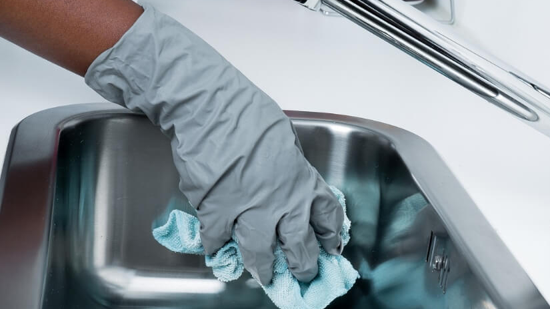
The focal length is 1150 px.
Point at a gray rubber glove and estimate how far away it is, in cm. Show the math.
Position in the image: (225, 146)
Endpoints: (129, 30), (317, 272)
Size in the image = sqrt((317 - 129)**2 + (272 - 30)**2) = 306 px
Real size ~ 21.7 cm
Distance from the camera = focal length * real size / size in the image = 1150 * 21.7 / 306 = 81.6 cm
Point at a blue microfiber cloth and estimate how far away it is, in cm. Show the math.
Position in the image: (282, 278)
Endpoints: (152, 232), (352, 286)
Size in the image = sqrt((352 - 152)**2 + (286 - 232)**2) = 207 px
Real size ~ 15.2 cm
Distance from the camera = focal length * real size / size in the image = 1150 * 15.2 / 207 = 84.4 cm
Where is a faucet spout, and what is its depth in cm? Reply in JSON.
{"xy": [426, 41], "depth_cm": 73.3}
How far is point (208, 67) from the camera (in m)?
0.822
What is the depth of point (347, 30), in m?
1.241
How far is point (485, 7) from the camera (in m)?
1.189
